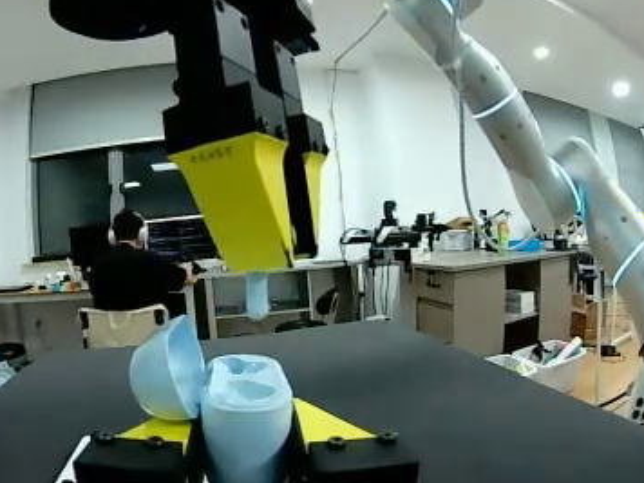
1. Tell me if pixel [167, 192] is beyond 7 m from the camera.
No
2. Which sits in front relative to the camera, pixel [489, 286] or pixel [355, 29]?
Pixel [489, 286]
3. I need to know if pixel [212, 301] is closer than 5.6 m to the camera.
Yes
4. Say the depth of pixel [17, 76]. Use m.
~2.15 m
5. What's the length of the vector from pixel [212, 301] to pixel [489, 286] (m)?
~1.74 m
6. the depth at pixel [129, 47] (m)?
~2.33 m
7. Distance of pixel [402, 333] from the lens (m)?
~0.65 m
